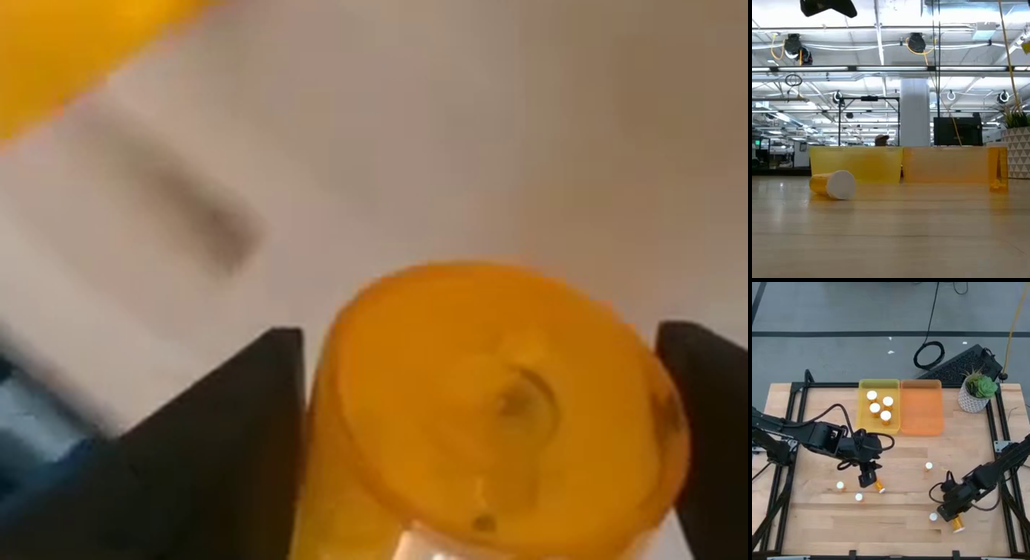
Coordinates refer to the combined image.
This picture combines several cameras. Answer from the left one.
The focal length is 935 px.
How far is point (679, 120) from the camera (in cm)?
11.9
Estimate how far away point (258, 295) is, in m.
0.177
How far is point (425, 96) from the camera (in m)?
0.134
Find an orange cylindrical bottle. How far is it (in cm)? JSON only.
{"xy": [486, 457], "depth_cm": 9.2}
